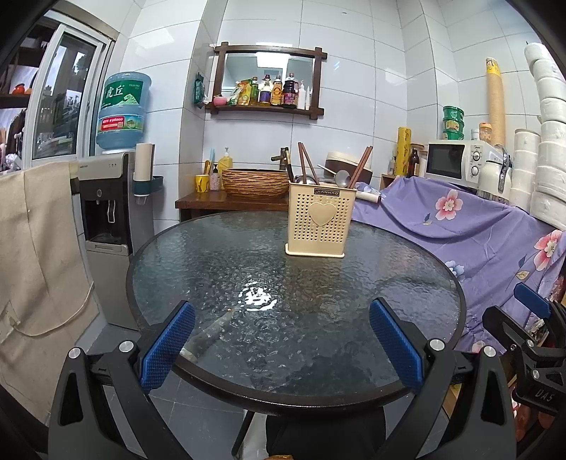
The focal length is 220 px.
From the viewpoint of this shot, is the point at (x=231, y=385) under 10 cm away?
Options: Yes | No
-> No
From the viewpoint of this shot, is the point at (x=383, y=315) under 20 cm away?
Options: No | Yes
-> Yes
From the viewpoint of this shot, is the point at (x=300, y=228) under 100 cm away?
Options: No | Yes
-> Yes
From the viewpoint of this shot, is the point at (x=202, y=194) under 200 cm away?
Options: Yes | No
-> Yes
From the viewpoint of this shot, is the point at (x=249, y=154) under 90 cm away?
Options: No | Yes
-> No
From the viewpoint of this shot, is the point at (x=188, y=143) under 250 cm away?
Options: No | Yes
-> Yes
